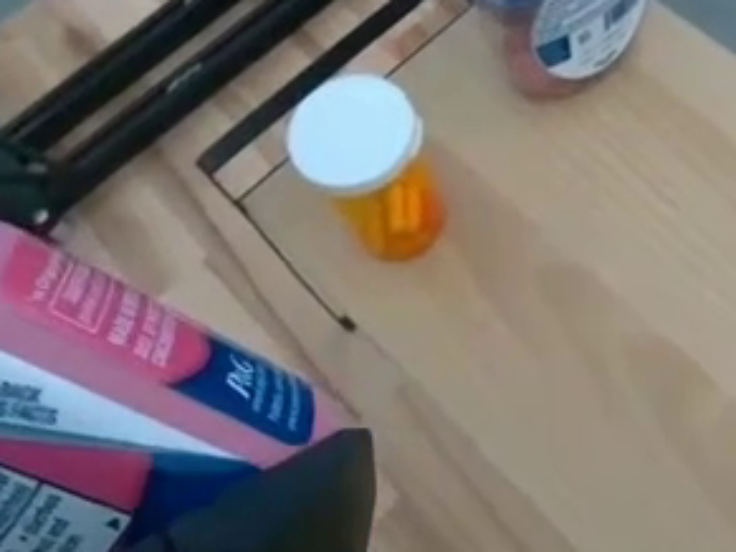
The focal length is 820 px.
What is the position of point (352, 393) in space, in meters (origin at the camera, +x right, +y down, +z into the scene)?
(-0.007, 0.068, 0.486)

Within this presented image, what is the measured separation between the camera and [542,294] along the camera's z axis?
317 millimetres

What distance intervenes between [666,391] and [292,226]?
0.170 metres

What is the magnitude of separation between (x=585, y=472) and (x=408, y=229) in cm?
11.5

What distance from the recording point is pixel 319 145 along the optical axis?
293 millimetres

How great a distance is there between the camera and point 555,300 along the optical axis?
0.314 m

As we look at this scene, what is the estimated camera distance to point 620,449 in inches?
11.14

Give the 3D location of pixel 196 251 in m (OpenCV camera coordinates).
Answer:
(-0.106, -0.015, 0.560)

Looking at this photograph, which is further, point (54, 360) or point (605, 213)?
point (605, 213)

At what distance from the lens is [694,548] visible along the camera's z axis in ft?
0.858

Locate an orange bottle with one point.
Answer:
[362,160]

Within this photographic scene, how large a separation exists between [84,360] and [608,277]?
0.243 metres

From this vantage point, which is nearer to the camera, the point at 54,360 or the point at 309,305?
the point at 54,360

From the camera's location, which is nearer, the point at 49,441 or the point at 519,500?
the point at 49,441

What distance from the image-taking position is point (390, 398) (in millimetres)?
477

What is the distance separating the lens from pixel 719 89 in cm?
33.1

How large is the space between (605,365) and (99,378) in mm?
228

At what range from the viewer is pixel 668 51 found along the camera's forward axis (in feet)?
1.134
